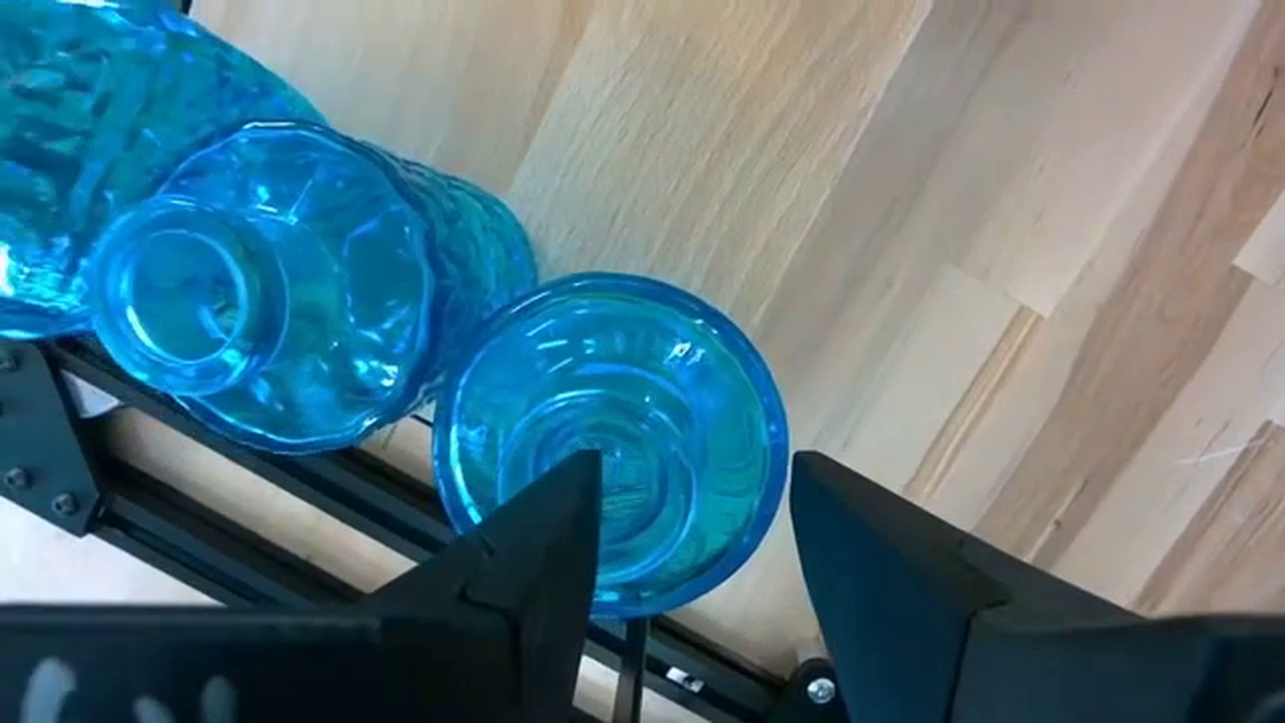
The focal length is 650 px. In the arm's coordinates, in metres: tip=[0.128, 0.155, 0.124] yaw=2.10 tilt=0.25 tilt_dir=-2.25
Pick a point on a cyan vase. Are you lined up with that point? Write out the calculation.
Cyan vase: at (611, 438)
Spot straight below the gripper: (706, 472)
Gap right in the image ≈ -0.017 m
Gap up in the image ≈ 0.006 m
Image right, in the arm's axes = (cos(yaw), sin(yaw)) = (cos(2.10), sin(2.10)) = (-0.505, 0.863)
Image up, in the arm's axes = (-sin(yaw), cos(yaw)) = (-0.863, -0.505)
Move = gap right · image right + gap up · image up = -0.017 · (-0.505, 0.863) + 0.006 · (-0.863, -0.505) = (0.003, -0.018) m
New position = tip + move = (0.128, 0.155) + (0.003, -0.018) = (0.131, 0.137) m
Length of the move = √(0.003² + (-0.018)²) = 0.018 m
Lined up (within 0.02 m)? 0.018 < 0.02, so yes
